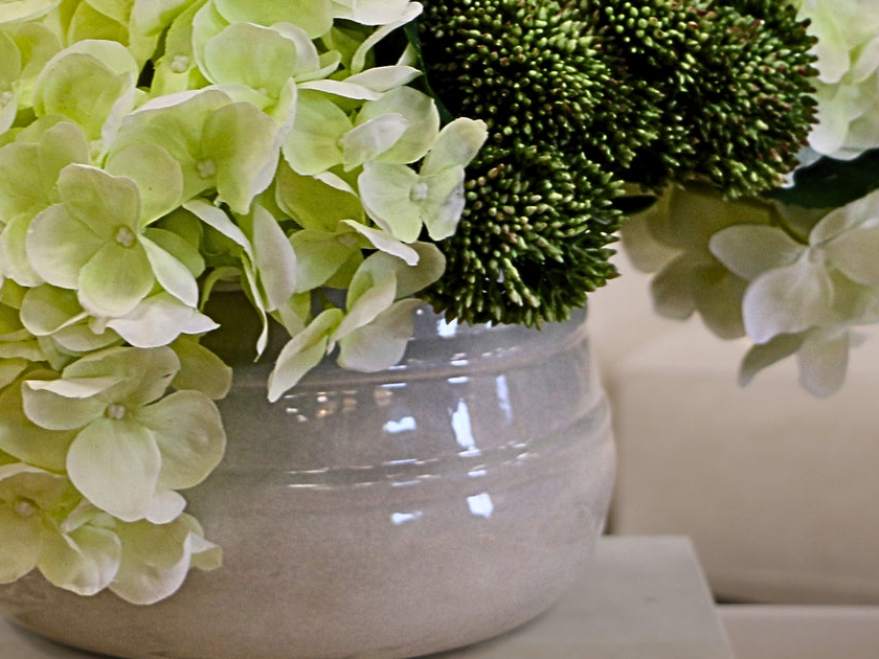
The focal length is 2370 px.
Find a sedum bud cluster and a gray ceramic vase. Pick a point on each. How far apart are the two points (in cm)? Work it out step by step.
Sedum bud cluster: pixel (591, 97), depth ≈ 72.1 cm
Gray ceramic vase: pixel (375, 512), depth ≈ 76.7 cm
Difference across the image ≈ 14.7 cm
Depth difference = 76.7 - 72.1 = 4.6 cm
Distance = √(difference across the image² + depth difference²) = √(14.7² + 4.6²) = 15.4 cm
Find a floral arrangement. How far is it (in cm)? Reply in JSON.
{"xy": [299, 96], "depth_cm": 69.9}
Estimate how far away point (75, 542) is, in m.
0.732
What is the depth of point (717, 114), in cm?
74.2
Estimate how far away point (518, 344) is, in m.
0.794
